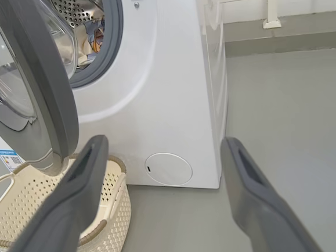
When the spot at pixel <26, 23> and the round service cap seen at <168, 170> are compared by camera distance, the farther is the round service cap seen at <168, 170>.
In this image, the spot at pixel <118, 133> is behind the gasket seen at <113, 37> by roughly 0.117m.
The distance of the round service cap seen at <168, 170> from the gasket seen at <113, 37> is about 0.298m.
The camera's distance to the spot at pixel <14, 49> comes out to 0.234m.
